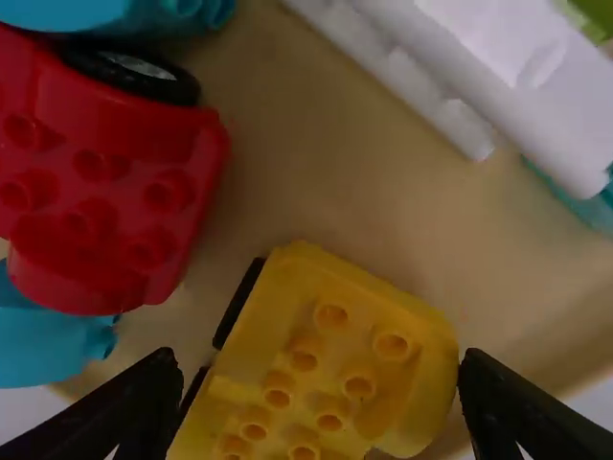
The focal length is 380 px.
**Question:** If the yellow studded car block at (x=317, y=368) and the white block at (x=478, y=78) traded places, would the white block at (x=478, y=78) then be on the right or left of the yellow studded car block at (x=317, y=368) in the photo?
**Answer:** left

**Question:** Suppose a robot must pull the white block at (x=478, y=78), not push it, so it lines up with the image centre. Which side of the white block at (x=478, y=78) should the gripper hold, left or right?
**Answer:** left

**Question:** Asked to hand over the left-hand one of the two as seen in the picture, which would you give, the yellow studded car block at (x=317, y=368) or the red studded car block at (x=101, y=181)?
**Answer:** the red studded car block

